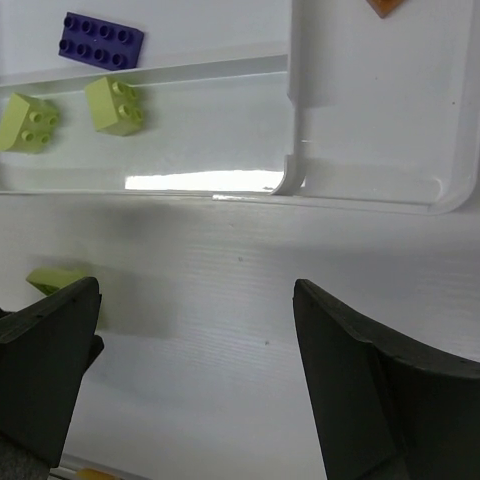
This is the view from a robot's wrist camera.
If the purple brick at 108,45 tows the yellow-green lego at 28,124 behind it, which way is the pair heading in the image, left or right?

right

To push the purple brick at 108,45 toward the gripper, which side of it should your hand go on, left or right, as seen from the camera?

left

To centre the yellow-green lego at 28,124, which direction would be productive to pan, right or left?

left

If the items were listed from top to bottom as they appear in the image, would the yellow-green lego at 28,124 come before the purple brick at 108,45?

no

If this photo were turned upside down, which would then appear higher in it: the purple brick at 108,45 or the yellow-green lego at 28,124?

the yellow-green lego

